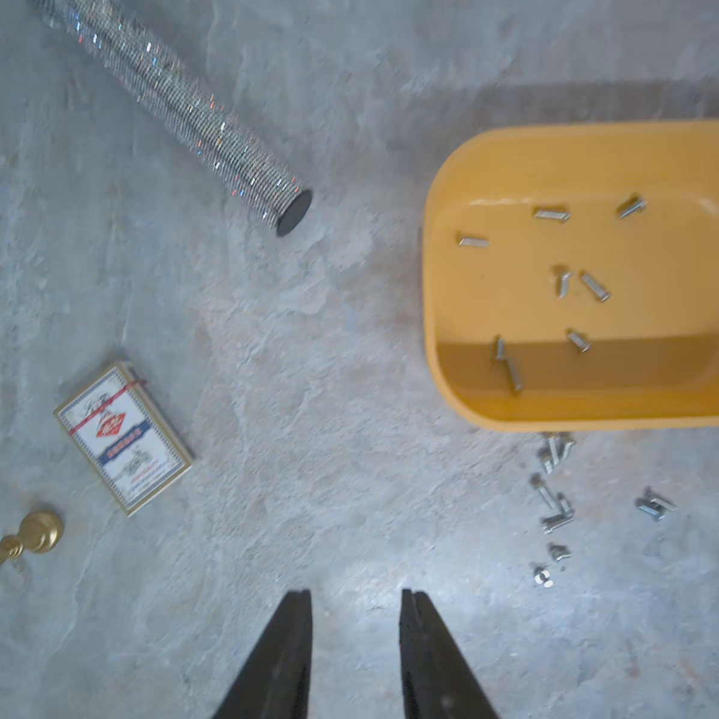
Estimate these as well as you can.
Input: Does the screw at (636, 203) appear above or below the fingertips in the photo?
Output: Above
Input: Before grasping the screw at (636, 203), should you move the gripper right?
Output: Yes
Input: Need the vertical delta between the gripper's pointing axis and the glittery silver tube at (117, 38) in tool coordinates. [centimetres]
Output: 14.8cm up
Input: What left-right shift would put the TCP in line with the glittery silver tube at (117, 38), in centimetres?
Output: 15.0cm left
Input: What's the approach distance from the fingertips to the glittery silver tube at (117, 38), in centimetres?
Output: Approx. 24.5cm
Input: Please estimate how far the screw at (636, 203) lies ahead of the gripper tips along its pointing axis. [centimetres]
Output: Approx. 23.6cm
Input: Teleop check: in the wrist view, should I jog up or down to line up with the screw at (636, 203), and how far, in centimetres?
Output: 6.0cm up
